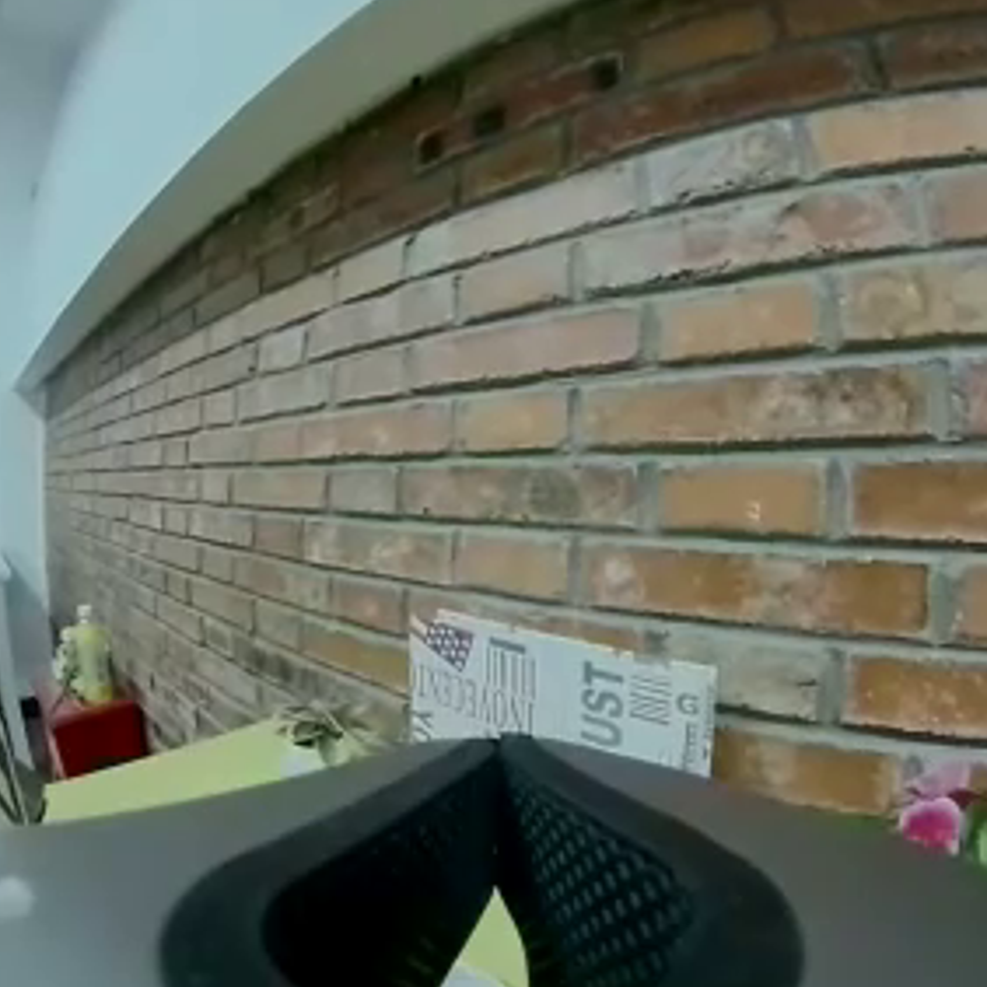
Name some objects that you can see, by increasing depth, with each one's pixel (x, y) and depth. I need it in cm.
- pink flower: [932, 820], 17.3 cm
- white box: [470, 677], 39.3 cm
- red container: [82, 736], 91.7 cm
- yellow bottle: [85, 645], 97.3 cm

